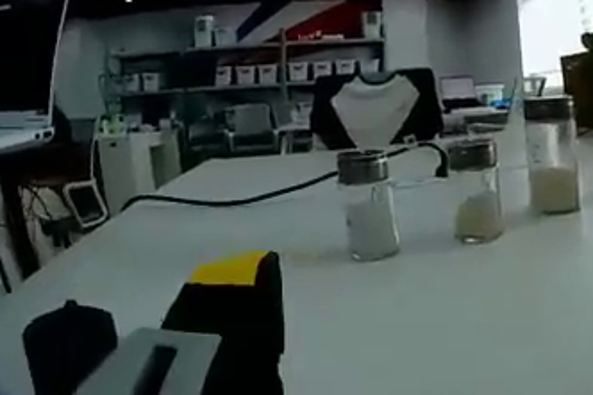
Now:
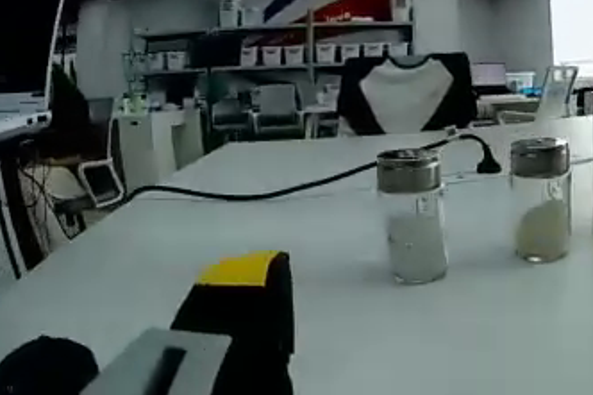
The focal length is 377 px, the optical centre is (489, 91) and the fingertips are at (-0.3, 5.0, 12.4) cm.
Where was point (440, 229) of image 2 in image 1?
[390, 214]
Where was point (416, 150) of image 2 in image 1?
[374, 152]
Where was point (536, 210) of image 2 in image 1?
[472, 198]
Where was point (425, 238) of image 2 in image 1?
[379, 222]
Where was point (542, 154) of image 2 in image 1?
[472, 151]
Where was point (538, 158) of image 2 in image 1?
[469, 154]
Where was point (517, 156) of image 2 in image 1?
[453, 153]
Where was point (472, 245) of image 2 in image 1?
[420, 230]
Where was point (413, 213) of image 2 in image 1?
[368, 201]
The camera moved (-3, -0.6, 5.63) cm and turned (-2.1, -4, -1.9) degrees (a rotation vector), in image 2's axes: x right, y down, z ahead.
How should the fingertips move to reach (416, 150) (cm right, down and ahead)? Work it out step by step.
Match in image 1: (374, 152)
Lens distortion: too large to triangulate
Estimated depth ~ 25.7 cm
Right of the camera ~ -5.1 cm
Down from the camera ~ 4.2 cm
Offset = (right, down, depth) - fingertips = (-5.1, 4.2, 25.7) - (-0.3, 5.0, 12.4) = (-4.8, -0.8, 13.3) cm
Would closing now pinch that exact spot? no
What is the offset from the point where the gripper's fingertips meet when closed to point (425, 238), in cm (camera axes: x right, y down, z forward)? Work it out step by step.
Match in image 1: (379, 222)
Lens distortion: large, but it mostly cancels out here
Corrected for the turn = (379, 222) rotated by (2.1, 4, 1.9) degrees = (404, 201)
Shift in y = 201 - 238 = -37 px
Pixels from centre = 201 - 91 = 110 px
Depth = (focal length * move down - pixels from centre * move ahead) / shift = (377 * (-0.6) - 110 * 5.63) / (-37) = (-226.2 - 619.3) / (-37) = -845.5 / (-37) = 22.9 cm
Right of the camera ~ -4.1 cm
Down from the camera ~ 9.5 cm
Offset = (right, down, depth) - fingertips = (-4.1, 9.5, 22.9) - (-0.3, 5.0, 12.4) = (-3.8, 4.5, 10.5) cm
Would closing now pinch that exact spot? no
